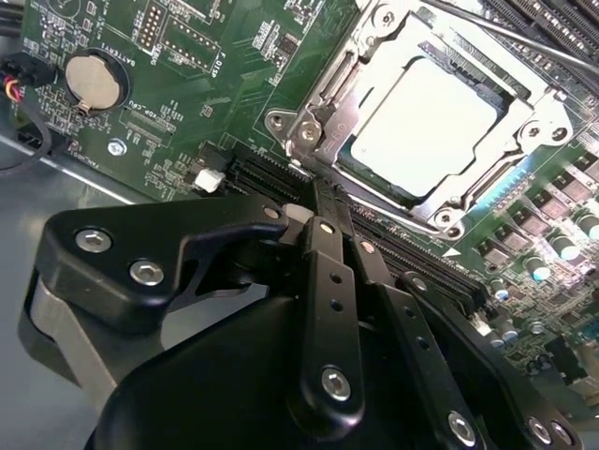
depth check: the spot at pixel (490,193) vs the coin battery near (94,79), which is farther The spot at pixel (490,193)
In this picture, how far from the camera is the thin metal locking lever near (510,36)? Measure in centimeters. 12.3 centimeters
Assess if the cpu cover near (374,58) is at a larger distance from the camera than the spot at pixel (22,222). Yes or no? No
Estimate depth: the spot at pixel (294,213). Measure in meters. 0.128 meters
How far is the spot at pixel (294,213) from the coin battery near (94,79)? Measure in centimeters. 8.9 centimeters
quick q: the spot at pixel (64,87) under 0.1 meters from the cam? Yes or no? No
